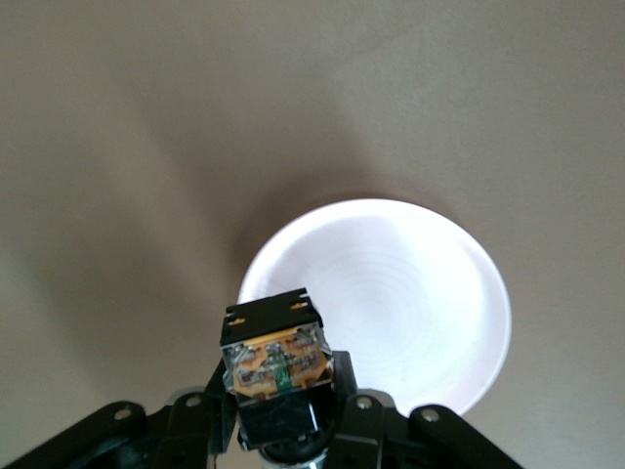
does the orange switch at pixel (274, 360) sit further than 6 cm away from the lens

Yes.

Tell me how far into the scene the pink plate at pixel (391, 304) sits, measured from the camera. (Unit: cm) Round it.

27

the spot at pixel (170, 393) further from lens than the spot at pixel (520, 36)

Yes.

Tell me how far into the scene the spot at pixel (2, 350) sits, measured from the camera. (Unit: cm) Round it.

31

From where this photo was taken, how far away is the spot at pixel (45, 360) (cm)? Round it.

31

Of the spot at pixel (112, 189) and the spot at pixel (538, 37), which is a longer way from the camera?

spot at pixel (112, 189)

The spot at pixel (153, 279) — depth (cm)? Round it.

28

